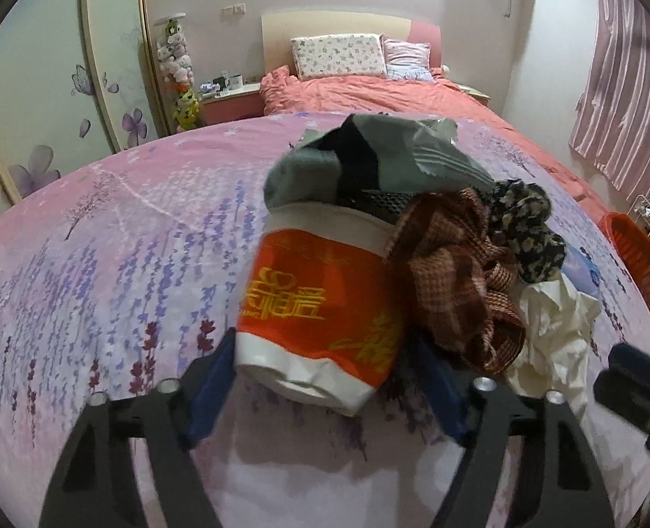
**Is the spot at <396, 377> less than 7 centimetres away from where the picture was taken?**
No

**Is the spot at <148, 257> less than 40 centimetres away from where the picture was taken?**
Yes

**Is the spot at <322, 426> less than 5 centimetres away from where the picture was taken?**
No

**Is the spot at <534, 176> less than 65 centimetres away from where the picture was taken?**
Yes

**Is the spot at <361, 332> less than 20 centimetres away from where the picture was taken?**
Yes

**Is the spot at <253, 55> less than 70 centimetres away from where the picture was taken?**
No

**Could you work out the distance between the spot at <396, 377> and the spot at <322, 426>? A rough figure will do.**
About 4 centimetres

